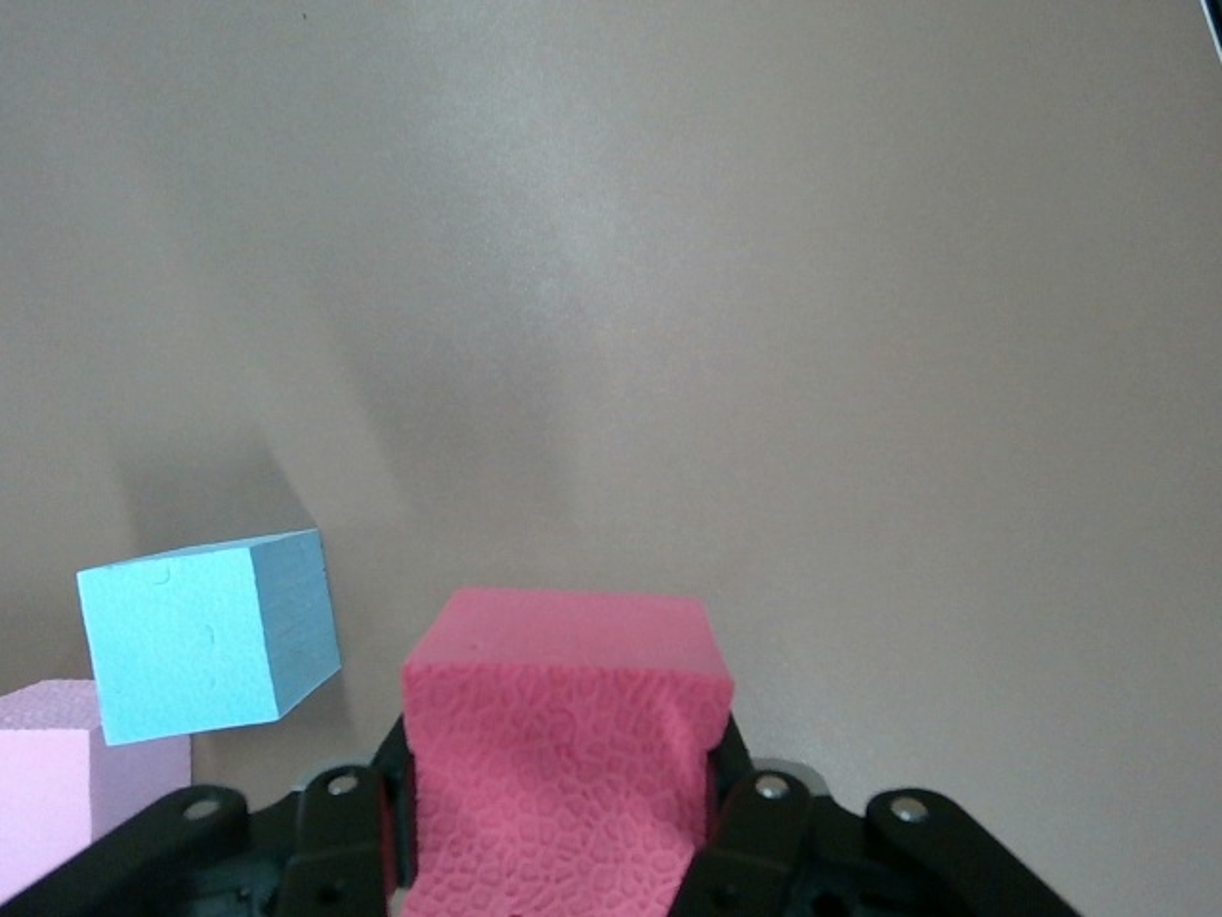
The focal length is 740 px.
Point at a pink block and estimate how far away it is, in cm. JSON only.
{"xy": [569, 711], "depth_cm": 12.6}
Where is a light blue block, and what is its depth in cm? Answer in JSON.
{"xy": [210, 635], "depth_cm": 24.6}
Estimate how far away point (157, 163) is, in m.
0.298
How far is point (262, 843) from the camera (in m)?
0.108
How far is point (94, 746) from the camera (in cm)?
25.1
